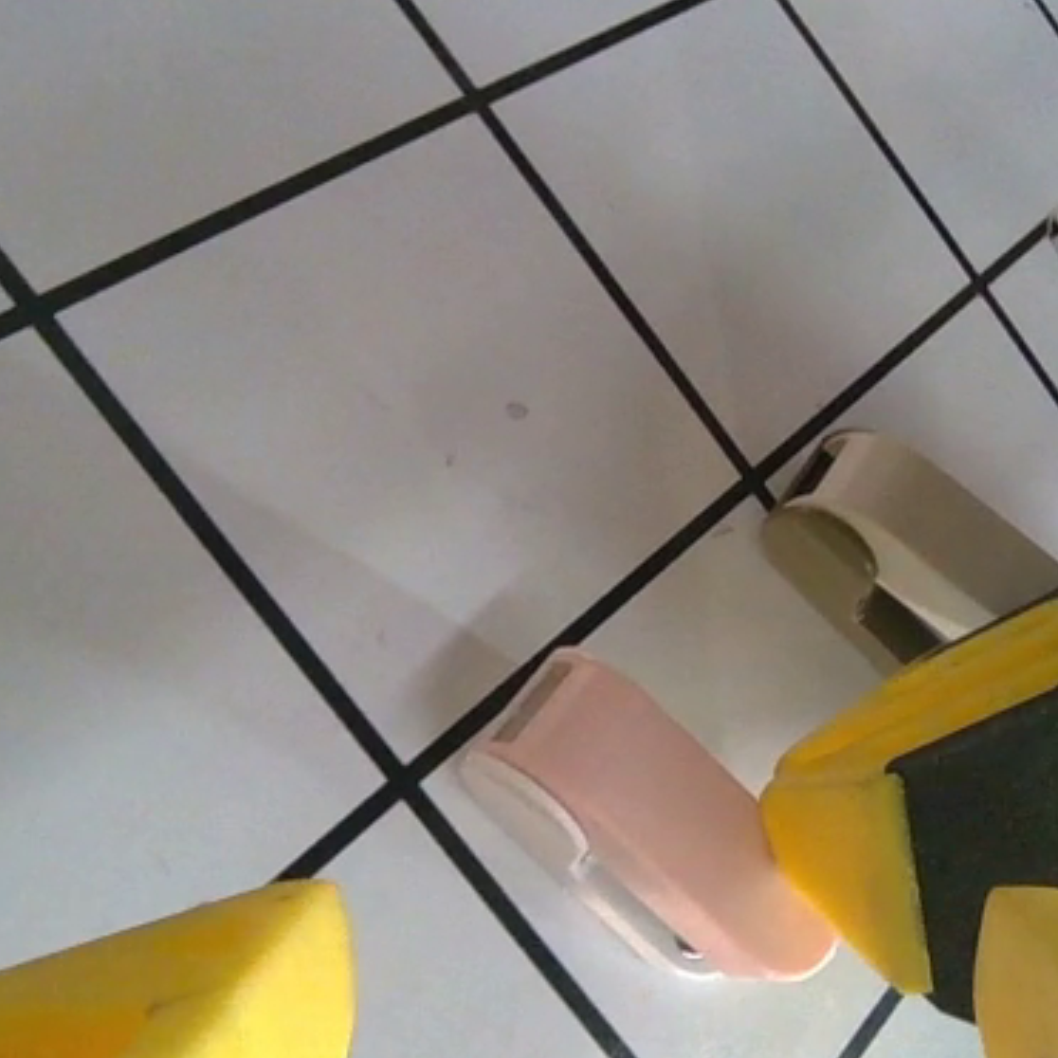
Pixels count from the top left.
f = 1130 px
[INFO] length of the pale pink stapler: 65 mm
